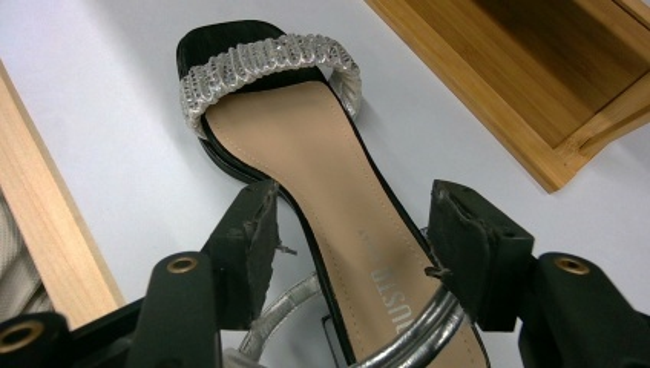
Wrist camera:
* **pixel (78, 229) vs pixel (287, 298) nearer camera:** Pixel (287, 298).
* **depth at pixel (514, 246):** 6.9 cm.
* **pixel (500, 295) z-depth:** 7.3 cm.
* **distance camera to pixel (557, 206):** 21.8 cm.
